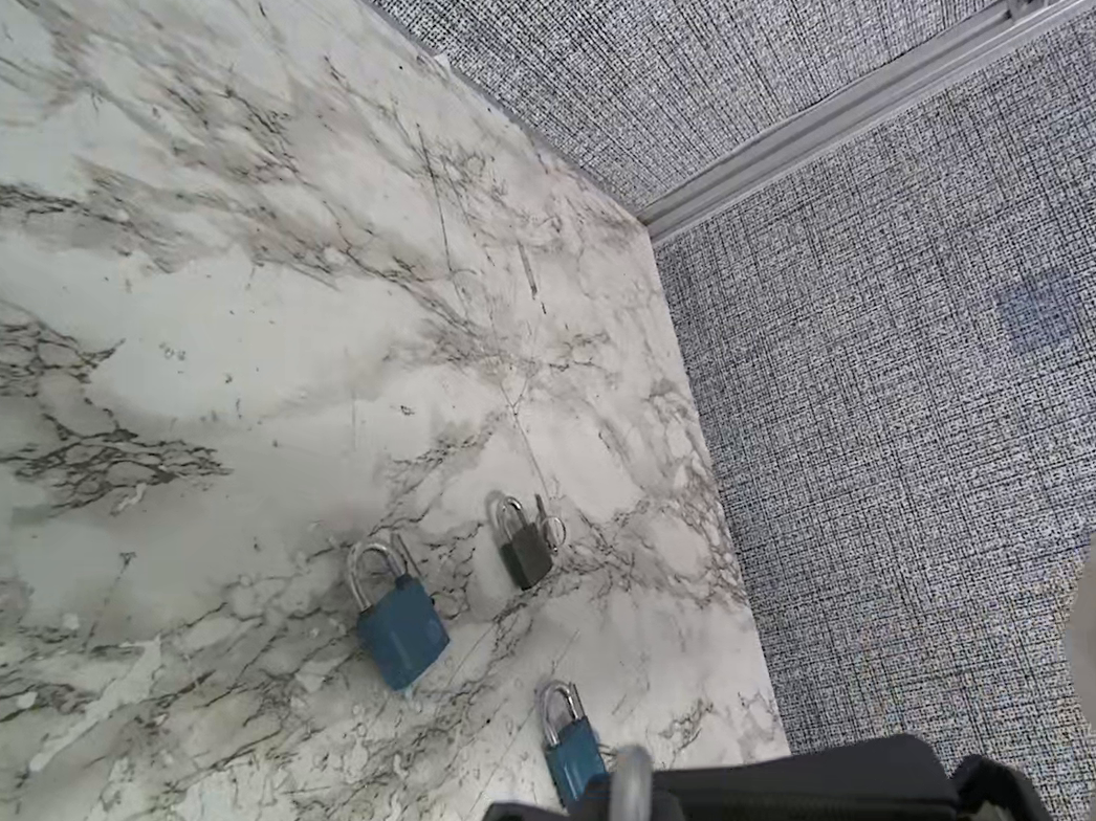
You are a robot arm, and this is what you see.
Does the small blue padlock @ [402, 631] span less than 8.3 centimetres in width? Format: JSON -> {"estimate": true}
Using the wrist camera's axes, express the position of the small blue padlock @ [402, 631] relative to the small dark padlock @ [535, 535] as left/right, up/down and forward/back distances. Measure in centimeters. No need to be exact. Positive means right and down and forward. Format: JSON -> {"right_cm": -5, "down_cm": 2, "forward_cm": -12}
